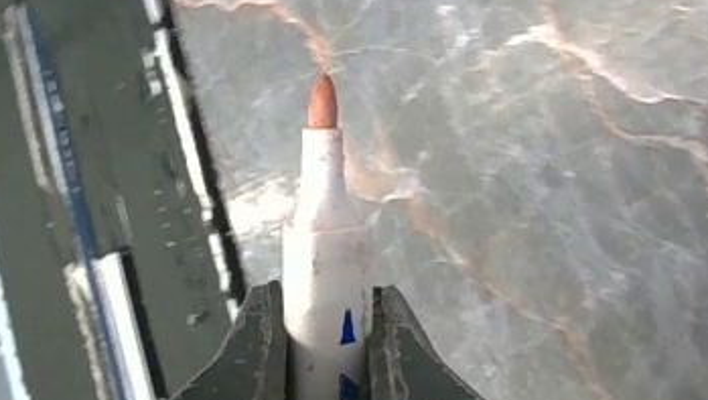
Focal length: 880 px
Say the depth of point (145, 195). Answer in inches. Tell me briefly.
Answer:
Around 11.0 inches.
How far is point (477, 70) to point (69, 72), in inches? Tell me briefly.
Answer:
About 6.2 inches apart.
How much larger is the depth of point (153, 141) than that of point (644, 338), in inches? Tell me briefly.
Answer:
3.6 inches farther.
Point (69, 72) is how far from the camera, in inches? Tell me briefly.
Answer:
Close to 11.8 inches.
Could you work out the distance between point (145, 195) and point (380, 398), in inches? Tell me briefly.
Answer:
About 7.7 inches, straight-line.
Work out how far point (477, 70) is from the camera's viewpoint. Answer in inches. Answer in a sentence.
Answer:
I'd estimate 8.1 inches.
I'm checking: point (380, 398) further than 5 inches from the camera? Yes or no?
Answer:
No.
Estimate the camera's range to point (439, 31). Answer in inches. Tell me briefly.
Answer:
Around 8.3 inches.
